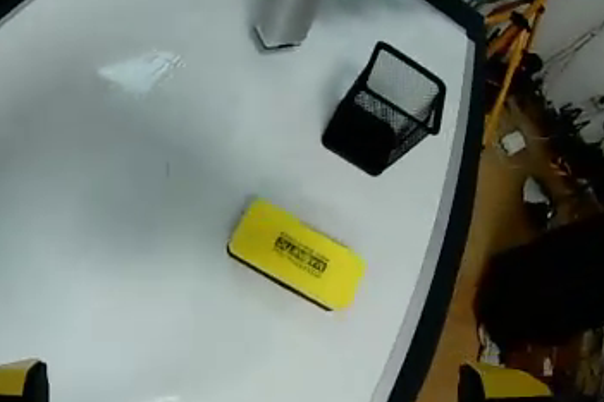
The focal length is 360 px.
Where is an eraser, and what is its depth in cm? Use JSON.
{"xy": [296, 253], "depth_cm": 28.5}
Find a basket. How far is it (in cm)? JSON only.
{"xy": [386, 105], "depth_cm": 26.8}
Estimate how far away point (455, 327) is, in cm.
119.6
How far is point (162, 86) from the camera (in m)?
0.340
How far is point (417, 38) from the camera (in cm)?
46.8
